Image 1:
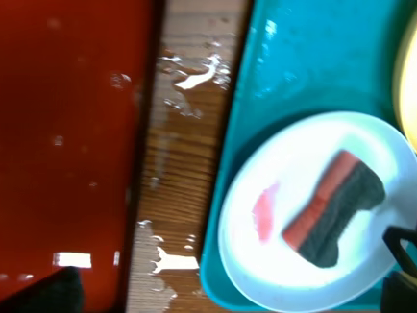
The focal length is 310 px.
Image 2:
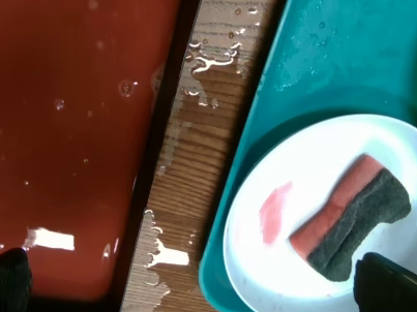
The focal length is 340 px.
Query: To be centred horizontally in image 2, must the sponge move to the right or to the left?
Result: left
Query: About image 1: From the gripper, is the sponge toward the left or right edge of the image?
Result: right
